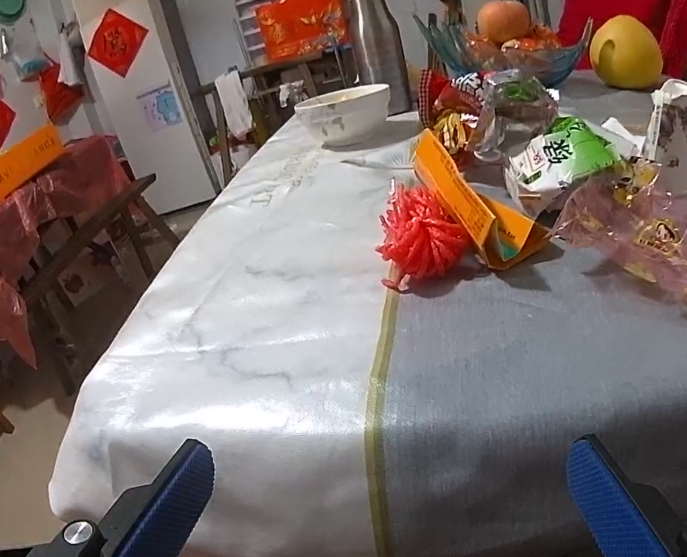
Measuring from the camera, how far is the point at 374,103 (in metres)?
0.459

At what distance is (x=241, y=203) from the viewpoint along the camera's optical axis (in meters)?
0.417

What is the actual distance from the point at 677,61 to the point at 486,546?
3.728 feet

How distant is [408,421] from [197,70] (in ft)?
9.192

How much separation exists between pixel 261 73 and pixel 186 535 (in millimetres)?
2334

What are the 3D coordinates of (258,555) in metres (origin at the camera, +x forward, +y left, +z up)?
(0.179, 0.046, -0.136)

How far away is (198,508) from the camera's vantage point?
9.4 cm

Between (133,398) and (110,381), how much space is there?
32 millimetres

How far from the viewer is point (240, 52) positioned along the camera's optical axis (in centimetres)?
231.7

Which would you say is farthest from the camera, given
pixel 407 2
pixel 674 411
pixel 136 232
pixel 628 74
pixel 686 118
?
pixel 407 2

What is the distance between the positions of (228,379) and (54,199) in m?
1.568

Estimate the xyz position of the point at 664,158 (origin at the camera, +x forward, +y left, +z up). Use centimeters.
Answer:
(24.0, -22.8, 9.5)

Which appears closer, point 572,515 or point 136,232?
point 572,515

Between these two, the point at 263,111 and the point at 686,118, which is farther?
the point at 263,111

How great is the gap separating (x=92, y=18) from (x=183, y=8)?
576mm

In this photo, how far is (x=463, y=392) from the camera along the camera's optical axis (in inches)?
6.67

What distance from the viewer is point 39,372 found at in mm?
1631

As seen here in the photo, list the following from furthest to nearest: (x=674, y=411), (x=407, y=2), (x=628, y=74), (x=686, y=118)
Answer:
(x=407, y=2)
(x=628, y=74)
(x=686, y=118)
(x=674, y=411)

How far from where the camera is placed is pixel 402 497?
159 mm

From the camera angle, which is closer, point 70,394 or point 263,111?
point 70,394

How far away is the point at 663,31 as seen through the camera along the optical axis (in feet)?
2.285

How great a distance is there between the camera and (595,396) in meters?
0.148

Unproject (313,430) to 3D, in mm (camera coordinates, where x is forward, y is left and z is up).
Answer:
(174, 14, -64)
